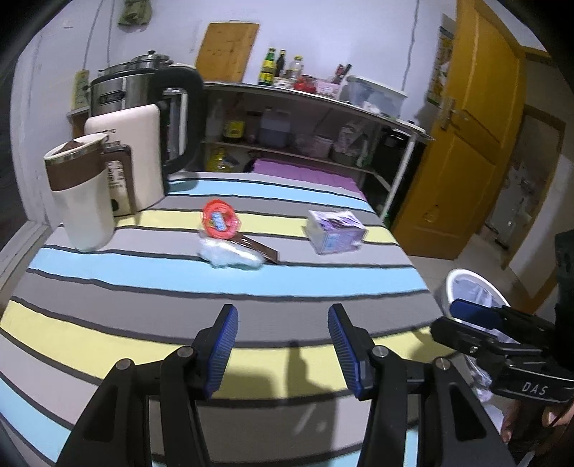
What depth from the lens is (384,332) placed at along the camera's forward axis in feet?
0.673

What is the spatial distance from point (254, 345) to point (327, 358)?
0.213 feet

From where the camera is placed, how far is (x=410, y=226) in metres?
1.115

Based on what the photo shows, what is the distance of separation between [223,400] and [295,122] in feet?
4.263

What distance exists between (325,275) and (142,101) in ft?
1.158

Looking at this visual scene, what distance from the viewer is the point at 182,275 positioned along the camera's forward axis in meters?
0.214

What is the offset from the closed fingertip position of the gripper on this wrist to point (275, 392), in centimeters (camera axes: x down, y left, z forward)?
(7.4, 0.7, 1.5)

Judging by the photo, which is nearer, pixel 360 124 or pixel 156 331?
pixel 156 331

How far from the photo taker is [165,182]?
31.9 cm

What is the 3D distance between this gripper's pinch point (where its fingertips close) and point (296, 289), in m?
0.104

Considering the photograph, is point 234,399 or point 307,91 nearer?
point 234,399

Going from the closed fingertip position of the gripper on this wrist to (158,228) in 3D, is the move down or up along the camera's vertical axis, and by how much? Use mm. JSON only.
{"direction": "up", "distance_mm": 65}

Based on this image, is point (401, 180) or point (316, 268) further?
point (401, 180)

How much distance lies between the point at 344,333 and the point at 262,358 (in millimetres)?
100

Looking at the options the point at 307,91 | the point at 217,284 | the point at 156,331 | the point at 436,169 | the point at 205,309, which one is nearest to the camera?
the point at 156,331

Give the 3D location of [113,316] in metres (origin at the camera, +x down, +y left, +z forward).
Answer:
(0.062, 0.161, 0.155)

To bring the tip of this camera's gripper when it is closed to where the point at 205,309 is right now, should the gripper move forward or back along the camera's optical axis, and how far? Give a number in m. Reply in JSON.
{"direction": "forward", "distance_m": 0.060}

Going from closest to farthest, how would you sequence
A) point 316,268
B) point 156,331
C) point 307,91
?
point 156,331 → point 316,268 → point 307,91

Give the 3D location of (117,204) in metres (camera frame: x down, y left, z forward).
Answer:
(-0.069, 0.250, 0.256)

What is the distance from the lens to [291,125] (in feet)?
3.631

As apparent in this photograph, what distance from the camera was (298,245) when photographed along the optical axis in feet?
0.958

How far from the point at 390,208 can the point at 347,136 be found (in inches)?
18.52

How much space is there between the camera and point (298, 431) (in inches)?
4.77

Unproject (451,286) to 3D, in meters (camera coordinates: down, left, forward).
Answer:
(0.057, -0.268, 0.278)

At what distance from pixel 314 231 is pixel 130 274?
9.11 inches

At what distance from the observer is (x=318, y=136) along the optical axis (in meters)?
1.058

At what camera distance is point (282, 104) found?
1.014 m
